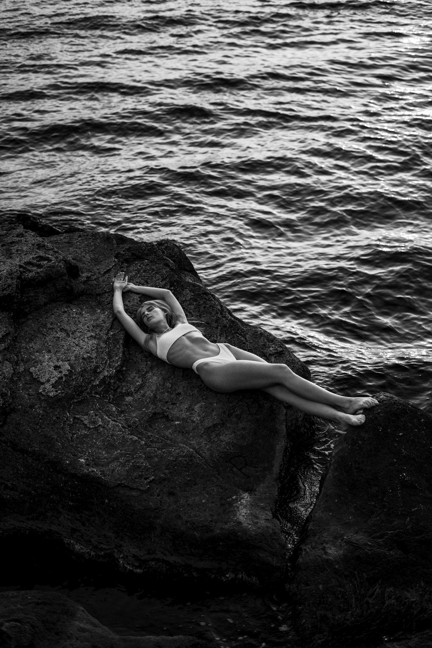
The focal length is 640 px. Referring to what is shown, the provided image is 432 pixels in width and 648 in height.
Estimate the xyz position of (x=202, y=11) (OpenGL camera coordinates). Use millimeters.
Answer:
(-609, 14005, -28781)

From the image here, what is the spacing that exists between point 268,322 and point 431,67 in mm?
15892

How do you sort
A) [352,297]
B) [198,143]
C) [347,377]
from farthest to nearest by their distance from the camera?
[198,143] > [352,297] > [347,377]

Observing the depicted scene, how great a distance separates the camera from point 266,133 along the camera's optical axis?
63.7ft

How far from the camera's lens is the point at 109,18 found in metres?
27.8

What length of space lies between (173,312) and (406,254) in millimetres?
7326

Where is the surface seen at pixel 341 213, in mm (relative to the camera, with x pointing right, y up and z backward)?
(3064, 2704, -15758)

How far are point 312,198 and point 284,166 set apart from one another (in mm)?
1819

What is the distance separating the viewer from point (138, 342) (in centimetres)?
826

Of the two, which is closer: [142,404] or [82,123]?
[142,404]

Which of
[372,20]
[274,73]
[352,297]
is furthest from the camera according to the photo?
[372,20]

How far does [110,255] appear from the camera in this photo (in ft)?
31.0

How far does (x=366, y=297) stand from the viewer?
13.0 meters

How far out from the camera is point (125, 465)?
713cm

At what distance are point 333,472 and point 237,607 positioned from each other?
175 cm

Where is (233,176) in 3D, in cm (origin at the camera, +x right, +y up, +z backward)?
(46, 399, -1736)

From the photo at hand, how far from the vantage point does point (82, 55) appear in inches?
979

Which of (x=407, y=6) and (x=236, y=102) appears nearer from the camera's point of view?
(x=236, y=102)

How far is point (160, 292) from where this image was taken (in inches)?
351

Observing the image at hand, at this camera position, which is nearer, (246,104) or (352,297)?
(352,297)

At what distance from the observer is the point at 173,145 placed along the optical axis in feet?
61.8

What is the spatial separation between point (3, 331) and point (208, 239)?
782 cm

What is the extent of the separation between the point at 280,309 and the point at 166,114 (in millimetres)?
10236
